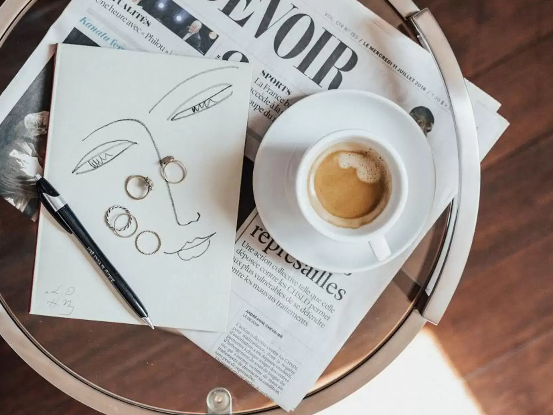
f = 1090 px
I need the width of the white notepad @ (133, 143). (Unit: inches) Number only.
5.8

Estimate the true distance between the white espresso cup @ (371, 224) and the black pen @ (87, 244). (Unit: inches) Number only.
8.5

Does the white saucer @ (296, 145) fit in 12 in of space side to side?
yes

